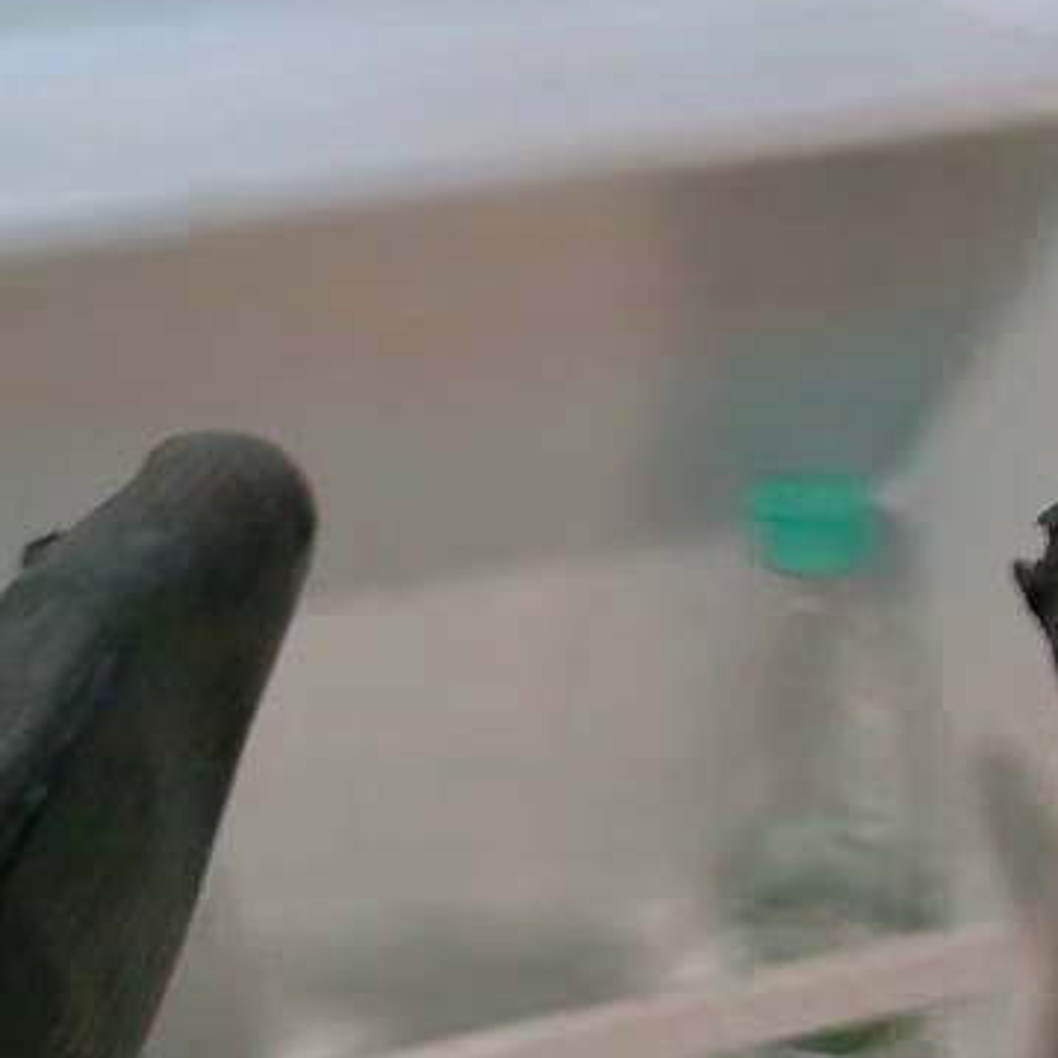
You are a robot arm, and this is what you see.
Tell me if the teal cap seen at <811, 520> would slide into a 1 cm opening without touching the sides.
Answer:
No.
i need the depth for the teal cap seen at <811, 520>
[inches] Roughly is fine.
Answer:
~11 in.
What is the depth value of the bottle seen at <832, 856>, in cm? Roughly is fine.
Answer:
~30 cm.
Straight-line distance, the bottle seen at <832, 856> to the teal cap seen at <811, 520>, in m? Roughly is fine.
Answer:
~0.09 m.
